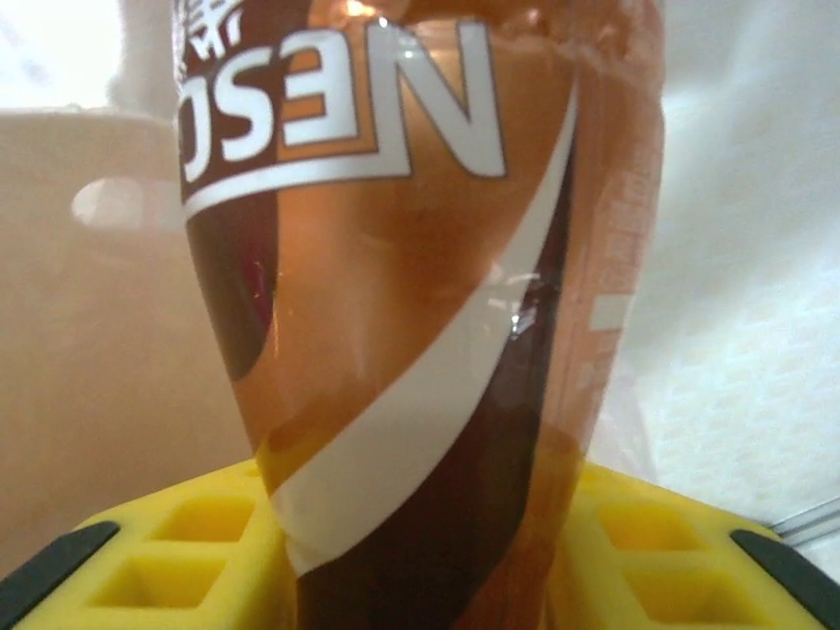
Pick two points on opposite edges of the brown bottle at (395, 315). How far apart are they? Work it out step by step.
True span: about 5.1 cm
Edges: (210, 315), (625, 315)
Span in pixels = 625 - 210 = 415 px
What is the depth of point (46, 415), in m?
0.265
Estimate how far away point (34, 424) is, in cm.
26.3
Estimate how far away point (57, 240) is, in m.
0.204
